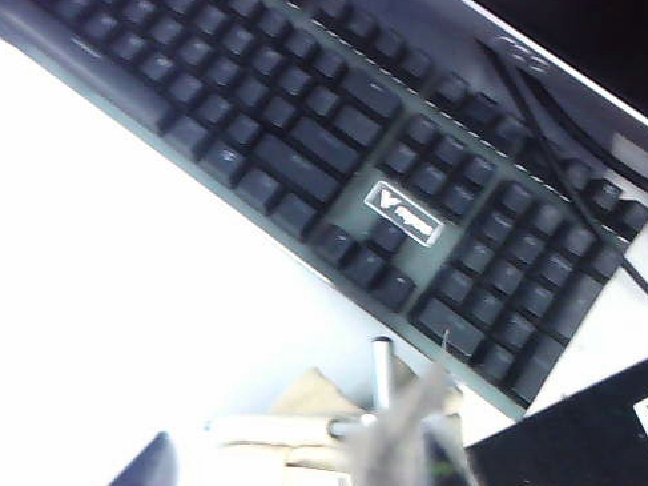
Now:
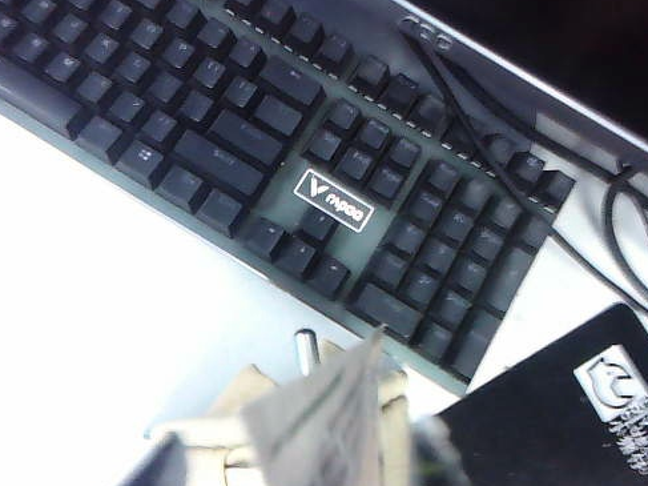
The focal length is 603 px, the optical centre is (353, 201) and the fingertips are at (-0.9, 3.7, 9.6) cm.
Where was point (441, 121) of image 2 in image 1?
[517, 142]
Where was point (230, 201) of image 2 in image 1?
[304, 206]
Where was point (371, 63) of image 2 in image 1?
[452, 80]
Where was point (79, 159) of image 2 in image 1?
[166, 155]
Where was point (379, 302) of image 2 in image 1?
[443, 318]
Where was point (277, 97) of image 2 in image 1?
[356, 108]
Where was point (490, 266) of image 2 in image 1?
[558, 292]
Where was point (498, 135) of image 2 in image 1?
[575, 159]
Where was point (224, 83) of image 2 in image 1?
[306, 91]
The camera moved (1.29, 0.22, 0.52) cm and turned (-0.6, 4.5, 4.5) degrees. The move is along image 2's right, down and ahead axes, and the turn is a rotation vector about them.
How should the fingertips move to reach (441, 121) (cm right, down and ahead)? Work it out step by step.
Match in image 1: (517, 142)
Lens distortion: small
Without the rotation = (517, 142) rotated by (0.6, -4.5, -4.5) degrees = (462, 126)
Disparity in x = 462 - 441 = 21 px
Pixels from centre = 462 - 353 = 109 px
Depth = (focal length * move right - pixels from centre * move ahead) / disparity = (603 * 1.29 - 109 * 0.52) / 21 = (777.87 - 56.68) / 21 = 721.19 / 21 = 34.3 cm
Right of the camera = (x - centre x) * depth / focal length = (441 - 353) * 34.3 / 603 = 5.0 cm
Down from the camera = (y - centre y) * depth / focal length = (121 - 201) * 34.3 / 603 = -4.6 cm
Offset = (right, down, depth) - fingertips = (5.0, -4.6, 34.3) - (-0.9, 3.7, 9.6) = (5.9, -8.3, 24.7) cm
Between the fingers? no
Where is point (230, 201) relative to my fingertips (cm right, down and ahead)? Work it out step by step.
Match in image 1: (304, 206)
Lens distortion: small
Without the rotation = (304, 206) rotated by (0.6, -4.5, -4.5) degrees = (256, 205)
Disparity in x = 256 - 230 = 26 px
Pixels from centre = 256 - 353 = -97 px
Depth = (focal length * move right - pixels from centre * move ahead) / disparity = (603 * 1.29 - (-97) * 0.52) / 26 = (777.87 - (-50.44)) / 26 = 828.31 / 26 = 31.9 cm
Right of the camera = (x - centre x) * depth / focal length = (230 - 353) * 31.9 / 603 = -6.5 cm
Down from the camera = (y - centre y) * depth / focal length = (201 - 201) * 31.9 / 603 = 0.0 cm
Offset = (right, down, depth) - fingertips = (-6.5, 0.0, 31.9) - (-0.9, 3.7, 9.6) = (-5.6, -3.7, 22.3) cm
Between the fingers? no
